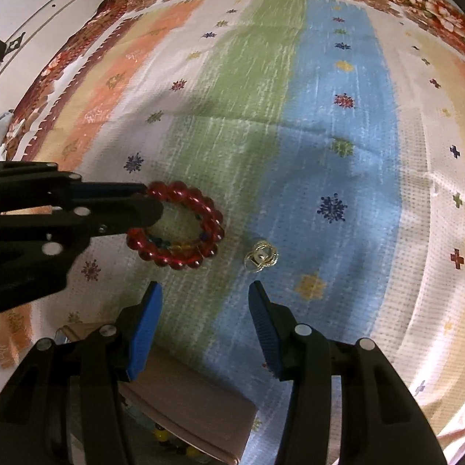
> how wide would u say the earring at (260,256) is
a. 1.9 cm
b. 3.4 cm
a
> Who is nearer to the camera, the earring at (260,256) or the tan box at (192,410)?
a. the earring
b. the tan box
b
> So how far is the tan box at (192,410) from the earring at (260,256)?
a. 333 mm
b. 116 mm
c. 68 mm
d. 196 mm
b
